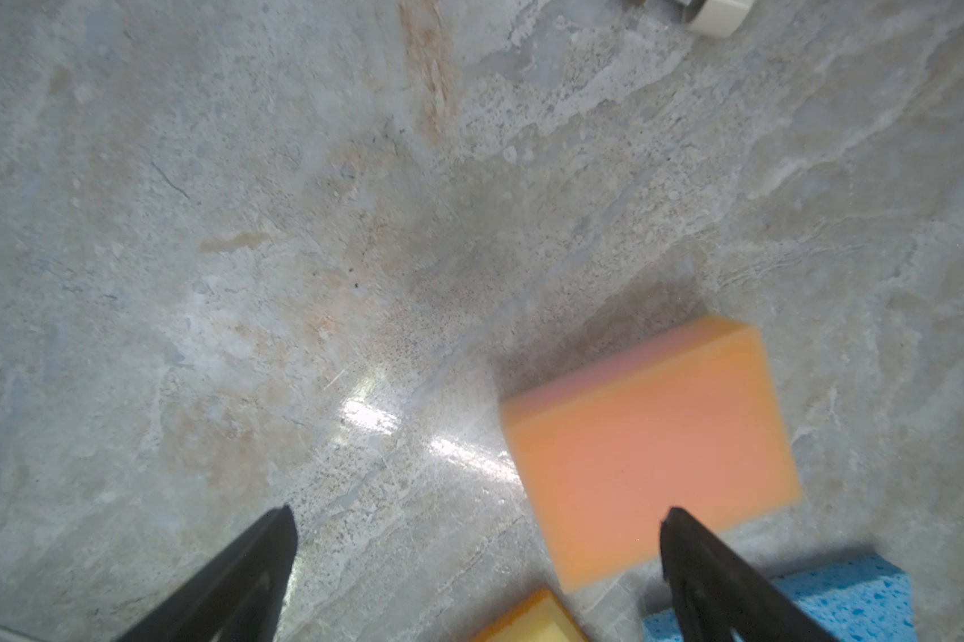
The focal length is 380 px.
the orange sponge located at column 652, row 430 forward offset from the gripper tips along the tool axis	4.7 cm
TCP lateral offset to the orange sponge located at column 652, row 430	6.8 cm to the right
